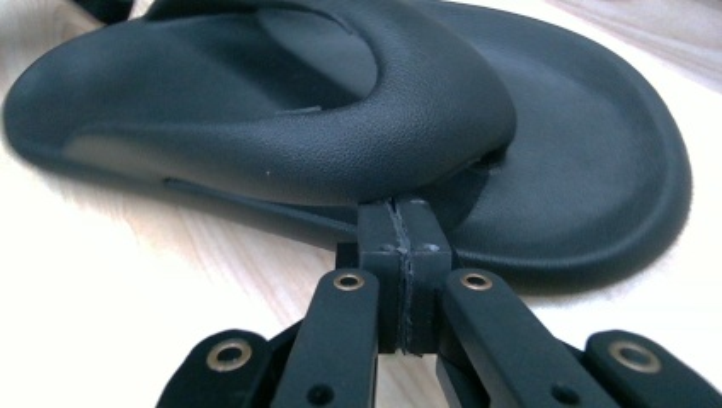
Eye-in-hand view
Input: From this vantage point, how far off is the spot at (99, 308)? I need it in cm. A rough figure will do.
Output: Approx. 15 cm
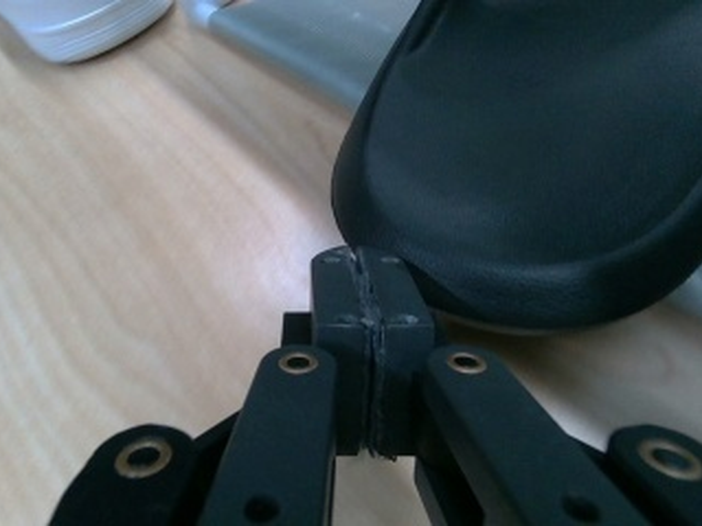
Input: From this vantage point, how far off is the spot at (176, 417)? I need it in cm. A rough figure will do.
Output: Approx. 13 cm
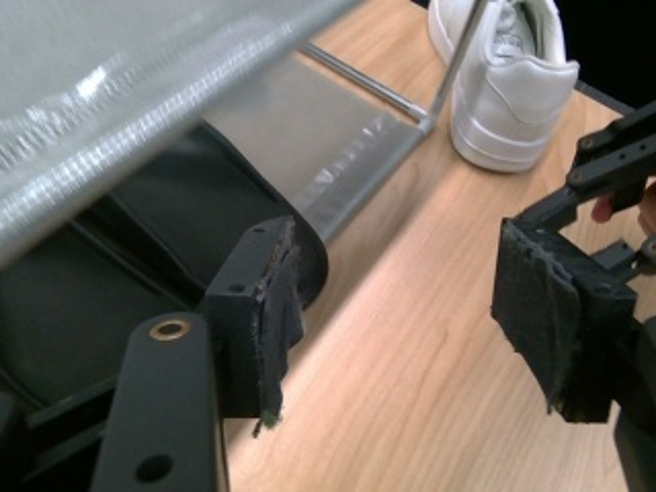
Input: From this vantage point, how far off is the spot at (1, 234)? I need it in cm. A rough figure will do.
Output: Approx. 10 cm
